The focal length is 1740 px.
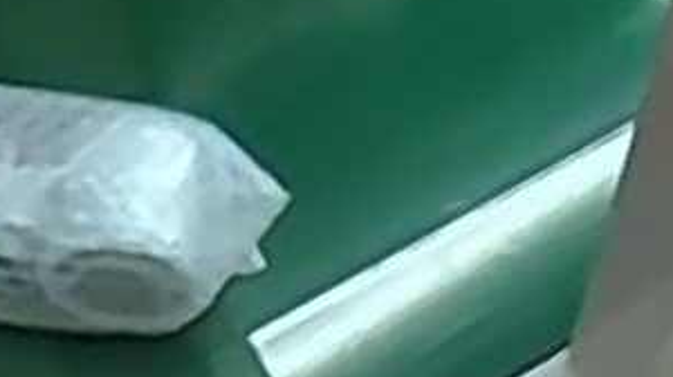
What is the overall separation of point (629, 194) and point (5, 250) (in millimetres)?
212

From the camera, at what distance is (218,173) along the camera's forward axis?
0.595 metres

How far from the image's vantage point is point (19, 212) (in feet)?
1.903

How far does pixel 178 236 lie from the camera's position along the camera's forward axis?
591mm

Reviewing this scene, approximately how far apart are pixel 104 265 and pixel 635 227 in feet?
0.597

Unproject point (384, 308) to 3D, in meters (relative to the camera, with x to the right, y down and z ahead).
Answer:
(0.019, 0.047, 0.678)

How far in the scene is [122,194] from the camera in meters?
0.587

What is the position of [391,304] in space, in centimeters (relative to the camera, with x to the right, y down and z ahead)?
(2.1, 4.5, 67.7)

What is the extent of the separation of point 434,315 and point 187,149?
13.7cm

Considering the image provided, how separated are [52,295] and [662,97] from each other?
0.232m

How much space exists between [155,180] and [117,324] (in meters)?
0.065

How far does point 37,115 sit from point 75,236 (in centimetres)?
4.7

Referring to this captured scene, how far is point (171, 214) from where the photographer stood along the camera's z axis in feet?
1.927

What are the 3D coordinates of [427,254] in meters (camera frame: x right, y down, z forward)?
(0.035, 0.026, 0.676)

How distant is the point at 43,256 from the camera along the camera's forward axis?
59.6 centimetres

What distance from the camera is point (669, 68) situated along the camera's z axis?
0.486m

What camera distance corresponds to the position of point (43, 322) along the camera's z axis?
0.626m

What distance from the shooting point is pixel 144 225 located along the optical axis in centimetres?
58.6
